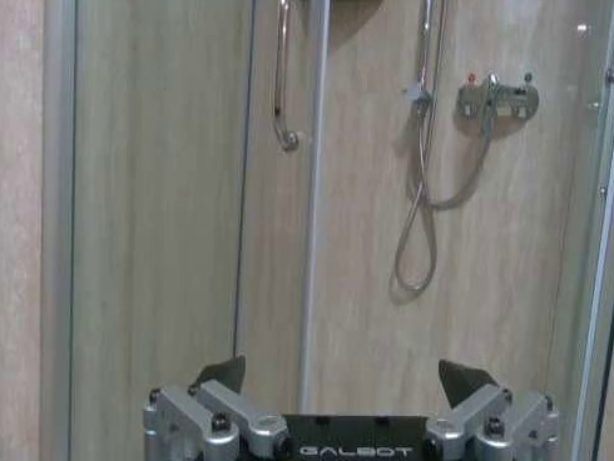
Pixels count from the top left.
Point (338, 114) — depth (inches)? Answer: Estimated at 52.8 in.
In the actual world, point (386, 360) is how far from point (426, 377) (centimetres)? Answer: Close to 12.6 cm.
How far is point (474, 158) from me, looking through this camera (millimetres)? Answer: Around 1138 mm.
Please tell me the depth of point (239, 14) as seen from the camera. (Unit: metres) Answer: It's about 1.034 m away.
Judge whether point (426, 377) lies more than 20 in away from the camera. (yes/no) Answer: Yes
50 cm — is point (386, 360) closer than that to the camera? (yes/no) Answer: No
